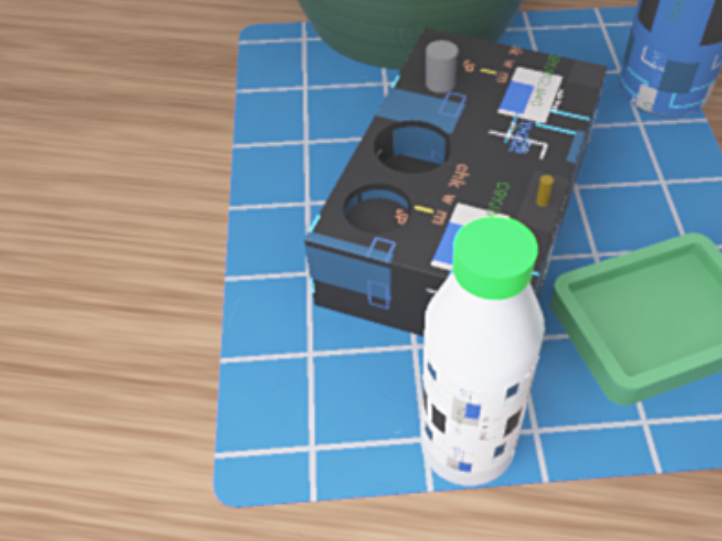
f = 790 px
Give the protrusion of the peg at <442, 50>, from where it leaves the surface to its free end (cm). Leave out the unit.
2.3
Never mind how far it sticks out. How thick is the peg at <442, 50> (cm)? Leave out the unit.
1.9
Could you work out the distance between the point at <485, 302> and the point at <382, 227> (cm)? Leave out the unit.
15.6
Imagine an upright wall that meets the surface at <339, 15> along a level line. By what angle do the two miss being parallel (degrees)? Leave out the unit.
14
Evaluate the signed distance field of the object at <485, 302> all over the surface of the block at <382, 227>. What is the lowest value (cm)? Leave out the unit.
3.1
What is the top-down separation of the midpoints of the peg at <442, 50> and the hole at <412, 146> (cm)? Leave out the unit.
6.0
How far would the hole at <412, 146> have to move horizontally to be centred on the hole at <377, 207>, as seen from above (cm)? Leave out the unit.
5.3
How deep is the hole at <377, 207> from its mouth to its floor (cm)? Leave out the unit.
1.1
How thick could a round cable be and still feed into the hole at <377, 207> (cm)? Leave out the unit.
3.8
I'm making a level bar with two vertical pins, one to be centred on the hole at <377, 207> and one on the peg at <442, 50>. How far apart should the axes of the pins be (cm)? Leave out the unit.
11.3
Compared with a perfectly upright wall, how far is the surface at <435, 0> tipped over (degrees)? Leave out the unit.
10
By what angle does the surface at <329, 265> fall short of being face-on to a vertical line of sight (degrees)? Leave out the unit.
90
